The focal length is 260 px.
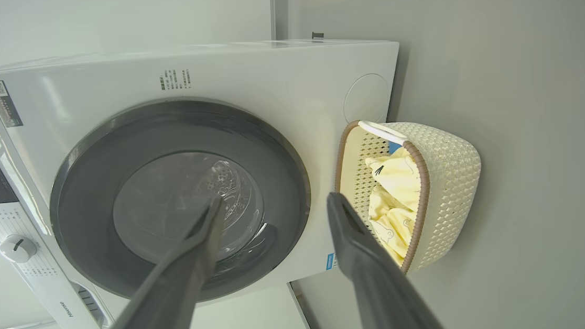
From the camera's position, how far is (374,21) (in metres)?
0.60

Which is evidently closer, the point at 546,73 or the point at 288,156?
the point at 546,73

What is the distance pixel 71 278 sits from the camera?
486 mm

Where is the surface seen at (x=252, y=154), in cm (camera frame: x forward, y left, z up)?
(46.4, 7.3, 1.9)

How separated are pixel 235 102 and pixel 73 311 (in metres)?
0.58

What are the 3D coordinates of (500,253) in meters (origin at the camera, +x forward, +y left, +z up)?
(0.416, -0.324, -0.140)

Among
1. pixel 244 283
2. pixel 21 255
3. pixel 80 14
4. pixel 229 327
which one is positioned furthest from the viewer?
pixel 229 327

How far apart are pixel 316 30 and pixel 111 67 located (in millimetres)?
679

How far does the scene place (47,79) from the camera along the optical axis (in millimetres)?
328

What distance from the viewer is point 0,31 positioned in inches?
27.35

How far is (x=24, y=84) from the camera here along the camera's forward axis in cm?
32.2

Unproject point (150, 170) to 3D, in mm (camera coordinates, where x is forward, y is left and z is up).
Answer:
(464, 262, -11)

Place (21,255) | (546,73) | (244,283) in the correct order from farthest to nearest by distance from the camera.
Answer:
1. (244,283)
2. (21,255)
3. (546,73)

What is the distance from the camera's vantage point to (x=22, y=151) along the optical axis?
1.180 feet

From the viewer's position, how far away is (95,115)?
0.37 meters

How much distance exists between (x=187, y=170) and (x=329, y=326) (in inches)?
42.03

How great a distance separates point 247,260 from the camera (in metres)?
0.59

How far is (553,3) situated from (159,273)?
468 mm

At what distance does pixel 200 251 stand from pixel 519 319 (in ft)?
1.76

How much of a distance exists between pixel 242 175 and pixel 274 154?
0.11 metres

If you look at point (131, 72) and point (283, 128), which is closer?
point (131, 72)

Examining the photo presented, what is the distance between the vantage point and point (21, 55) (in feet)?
2.42

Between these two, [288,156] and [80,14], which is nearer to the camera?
[288,156]
